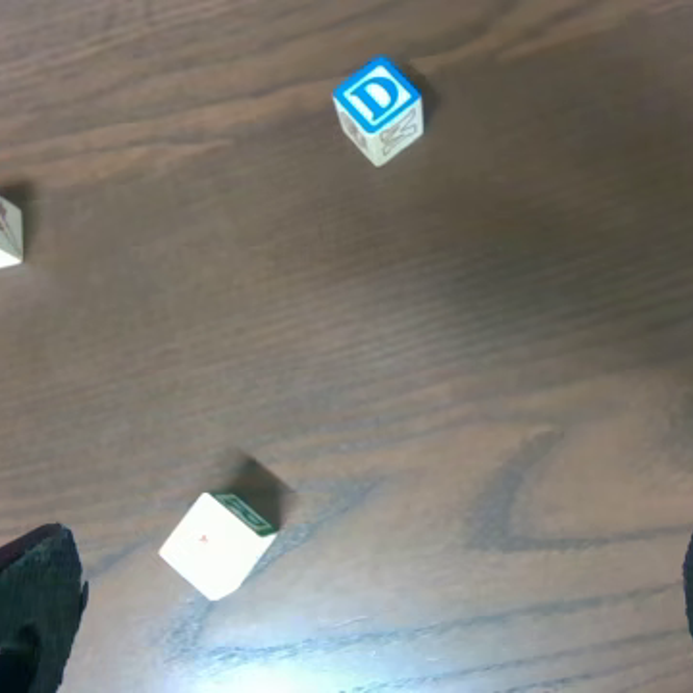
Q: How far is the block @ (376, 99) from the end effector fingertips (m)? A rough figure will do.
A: 0.23
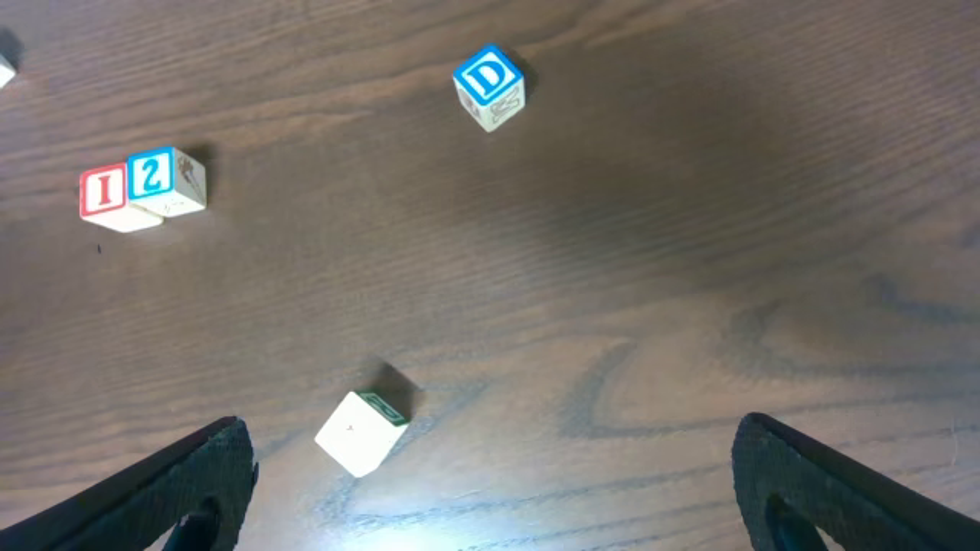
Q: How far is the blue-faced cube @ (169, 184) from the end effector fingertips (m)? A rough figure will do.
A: 0.28
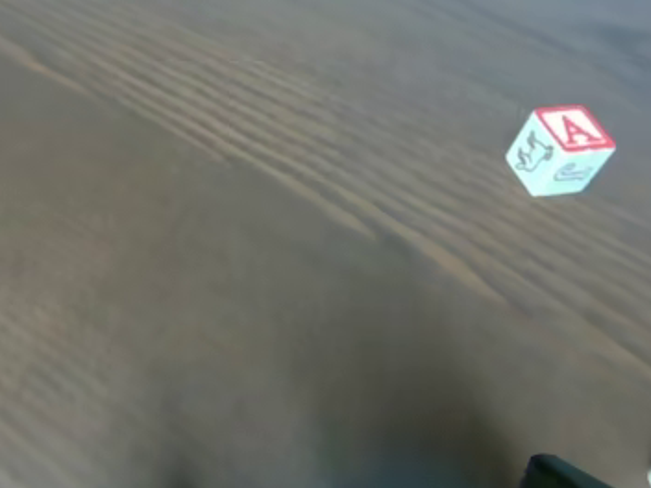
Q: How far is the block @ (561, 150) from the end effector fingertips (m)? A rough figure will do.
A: 0.25
